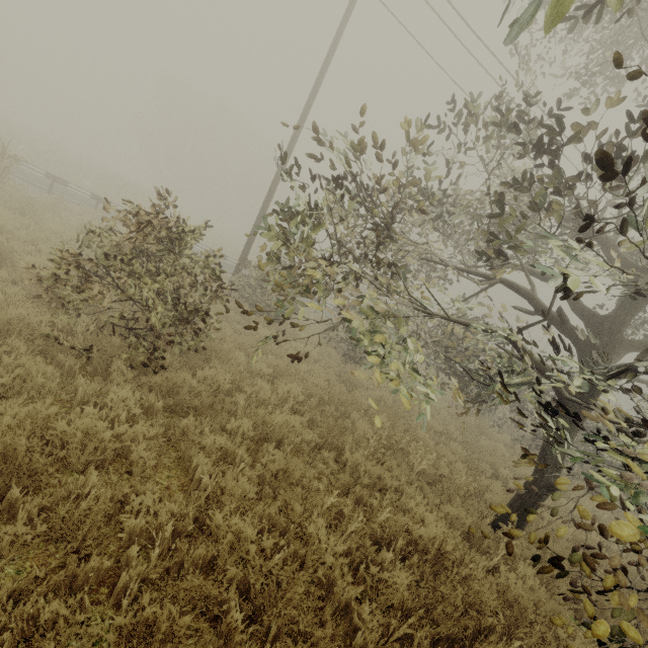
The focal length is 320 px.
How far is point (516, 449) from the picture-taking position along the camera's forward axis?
1185 cm

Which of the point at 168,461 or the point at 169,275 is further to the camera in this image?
the point at 169,275

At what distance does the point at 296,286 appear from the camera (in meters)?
4.90

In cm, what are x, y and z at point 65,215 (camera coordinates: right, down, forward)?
(-992, -417, 1242)

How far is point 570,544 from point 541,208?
7.03 meters

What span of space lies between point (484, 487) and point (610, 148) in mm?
6872

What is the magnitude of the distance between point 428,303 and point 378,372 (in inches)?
126

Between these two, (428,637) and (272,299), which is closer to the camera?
(428,637)

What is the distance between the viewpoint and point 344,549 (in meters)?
3.88

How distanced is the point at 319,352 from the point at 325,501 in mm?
7646

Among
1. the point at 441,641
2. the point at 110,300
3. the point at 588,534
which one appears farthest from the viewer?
the point at 588,534

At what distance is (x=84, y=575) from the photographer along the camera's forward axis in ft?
8.61

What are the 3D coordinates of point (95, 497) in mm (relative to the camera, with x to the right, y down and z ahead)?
(-2114, 1608, 3000)

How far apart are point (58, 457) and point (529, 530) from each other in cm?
834

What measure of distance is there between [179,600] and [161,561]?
67 centimetres

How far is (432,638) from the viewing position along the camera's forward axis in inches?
141

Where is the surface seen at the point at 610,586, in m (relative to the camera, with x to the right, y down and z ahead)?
(2.21, 2.03, 2.50)

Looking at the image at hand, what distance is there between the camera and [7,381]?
152 inches

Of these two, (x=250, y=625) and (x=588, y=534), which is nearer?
(x=250, y=625)

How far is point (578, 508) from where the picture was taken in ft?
8.66

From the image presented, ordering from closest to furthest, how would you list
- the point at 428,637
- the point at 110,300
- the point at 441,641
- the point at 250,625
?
the point at 250,625 < the point at 428,637 < the point at 441,641 < the point at 110,300

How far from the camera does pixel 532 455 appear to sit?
339cm

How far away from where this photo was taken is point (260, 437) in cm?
562
